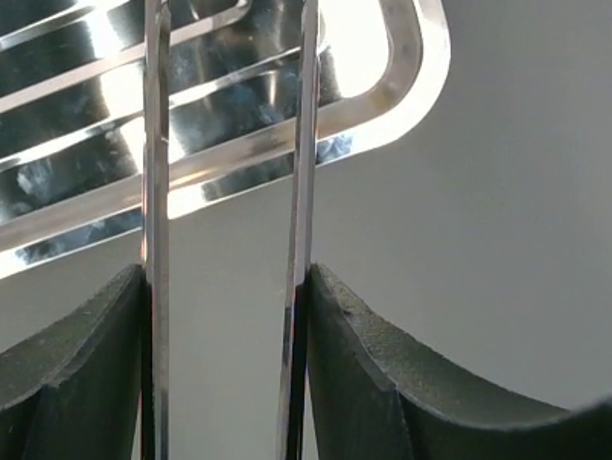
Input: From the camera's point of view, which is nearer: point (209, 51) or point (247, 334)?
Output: Point (209, 51)
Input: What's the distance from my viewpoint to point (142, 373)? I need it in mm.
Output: Around 128 millimetres
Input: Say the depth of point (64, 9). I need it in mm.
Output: Around 216 millimetres
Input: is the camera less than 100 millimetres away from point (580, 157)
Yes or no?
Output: No
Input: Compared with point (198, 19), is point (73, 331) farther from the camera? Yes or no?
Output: No
